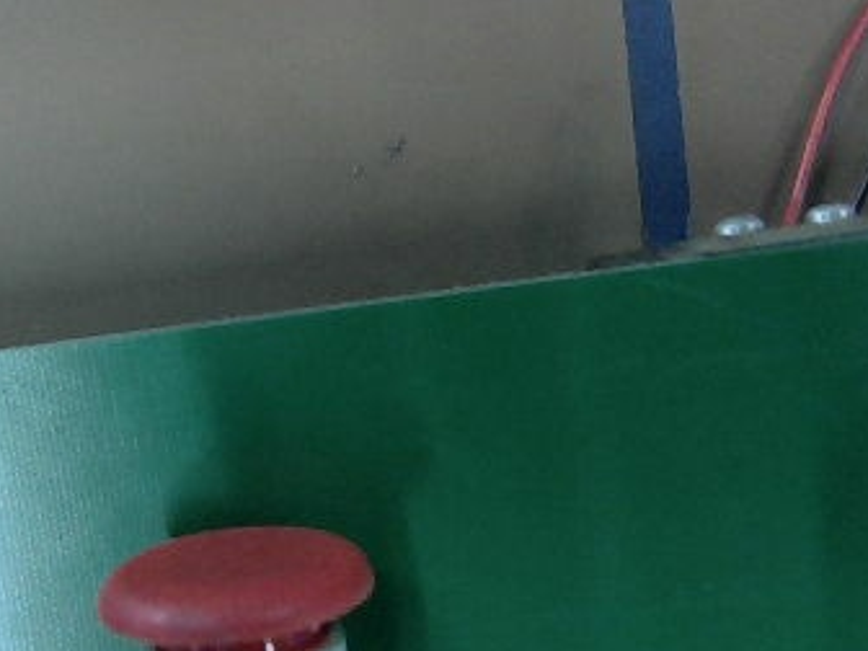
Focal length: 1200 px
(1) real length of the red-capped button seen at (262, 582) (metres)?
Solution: 0.04 m.
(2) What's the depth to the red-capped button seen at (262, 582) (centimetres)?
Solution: 17 cm.
